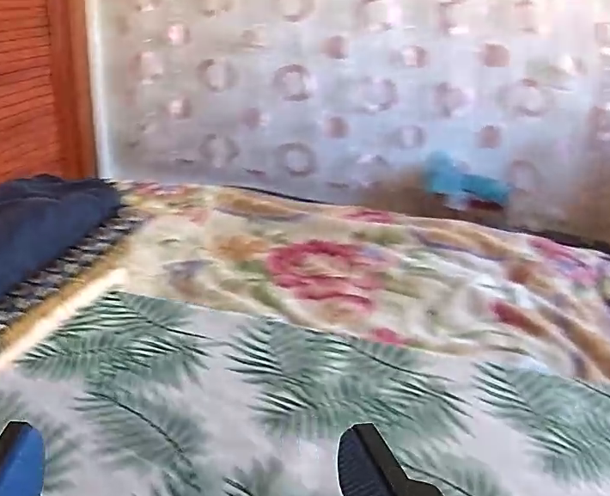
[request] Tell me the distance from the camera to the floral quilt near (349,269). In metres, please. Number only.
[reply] 1.09
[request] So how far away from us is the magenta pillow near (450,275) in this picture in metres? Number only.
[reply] No magenta pillow in this image.
